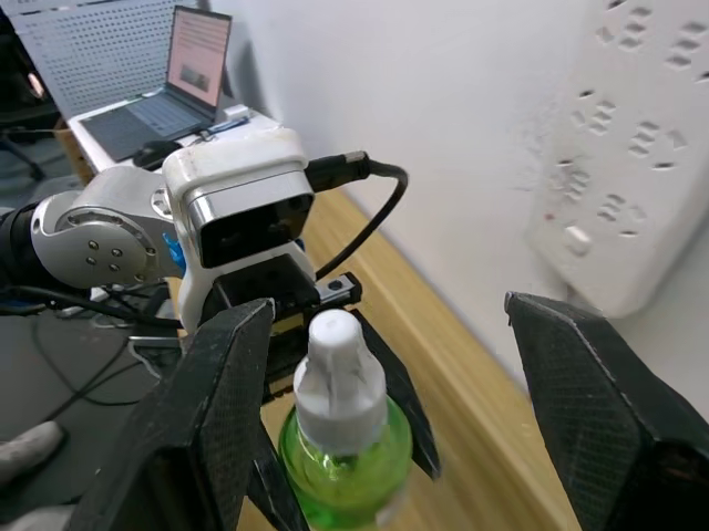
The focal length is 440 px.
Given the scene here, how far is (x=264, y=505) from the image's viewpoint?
14.2 cm

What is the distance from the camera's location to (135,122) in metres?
0.881

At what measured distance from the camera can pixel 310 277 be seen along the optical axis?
7.67 inches

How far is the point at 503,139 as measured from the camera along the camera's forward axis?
1.039ft

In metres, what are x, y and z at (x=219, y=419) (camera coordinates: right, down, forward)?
(-0.021, 0.024, 0.066)

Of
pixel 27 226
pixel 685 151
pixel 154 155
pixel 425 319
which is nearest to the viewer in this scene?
pixel 685 151

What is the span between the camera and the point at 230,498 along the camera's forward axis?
7.1cm

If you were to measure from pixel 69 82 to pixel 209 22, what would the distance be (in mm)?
405

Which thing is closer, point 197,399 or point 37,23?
point 197,399

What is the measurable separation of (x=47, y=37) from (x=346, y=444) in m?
1.157

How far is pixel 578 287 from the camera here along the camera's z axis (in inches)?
9.91

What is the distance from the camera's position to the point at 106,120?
89.7cm

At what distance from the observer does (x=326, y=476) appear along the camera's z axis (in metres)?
0.142

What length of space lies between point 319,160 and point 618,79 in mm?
140

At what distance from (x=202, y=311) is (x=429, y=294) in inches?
12.90

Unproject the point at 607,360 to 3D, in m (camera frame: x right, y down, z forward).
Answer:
(0.040, 0.015, 0.068)

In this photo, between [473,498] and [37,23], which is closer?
[473,498]

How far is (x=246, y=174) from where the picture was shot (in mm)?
148

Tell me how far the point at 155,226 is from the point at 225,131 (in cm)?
66.3

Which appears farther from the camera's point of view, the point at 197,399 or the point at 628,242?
the point at 628,242

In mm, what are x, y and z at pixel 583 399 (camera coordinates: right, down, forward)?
(37, 22, 71)

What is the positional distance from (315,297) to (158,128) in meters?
0.827

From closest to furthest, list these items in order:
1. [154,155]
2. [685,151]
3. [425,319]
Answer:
[685,151], [425,319], [154,155]
